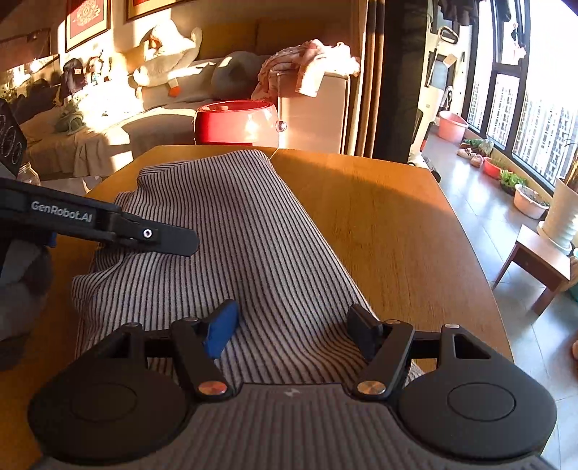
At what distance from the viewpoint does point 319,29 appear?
47.78 inches

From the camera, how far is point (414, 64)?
3.455ft

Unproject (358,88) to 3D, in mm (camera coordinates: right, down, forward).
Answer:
(258, -612, 902)

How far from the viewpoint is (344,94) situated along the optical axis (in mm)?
783

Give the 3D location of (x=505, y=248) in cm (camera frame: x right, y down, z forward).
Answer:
(117.5, 1.5, 113.6)

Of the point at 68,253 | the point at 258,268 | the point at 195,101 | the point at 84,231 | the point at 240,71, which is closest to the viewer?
the point at 84,231

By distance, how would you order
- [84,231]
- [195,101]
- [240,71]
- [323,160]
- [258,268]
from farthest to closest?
[195,101]
[240,71]
[323,160]
[258,268]
[84,231]

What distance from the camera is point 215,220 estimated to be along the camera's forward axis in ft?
0.711

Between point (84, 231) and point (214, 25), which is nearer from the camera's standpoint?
point (84, 231)

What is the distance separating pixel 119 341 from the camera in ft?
0.230

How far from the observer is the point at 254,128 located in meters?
0.658

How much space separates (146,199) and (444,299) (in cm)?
30.0

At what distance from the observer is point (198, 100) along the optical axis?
1.369m

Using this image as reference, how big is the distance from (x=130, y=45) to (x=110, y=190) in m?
2.059

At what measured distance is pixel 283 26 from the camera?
1.230m

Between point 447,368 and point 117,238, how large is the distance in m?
0.147

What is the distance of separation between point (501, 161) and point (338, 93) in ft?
7.905

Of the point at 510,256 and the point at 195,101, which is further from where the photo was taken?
the point at 195,101

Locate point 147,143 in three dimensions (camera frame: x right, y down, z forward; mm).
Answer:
(-639, -452, 1006)

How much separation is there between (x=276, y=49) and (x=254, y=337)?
1.692 metres

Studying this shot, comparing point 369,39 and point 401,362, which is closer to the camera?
point 401,362

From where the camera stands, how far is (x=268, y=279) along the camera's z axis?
0.170 m

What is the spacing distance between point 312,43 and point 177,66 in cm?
103.8
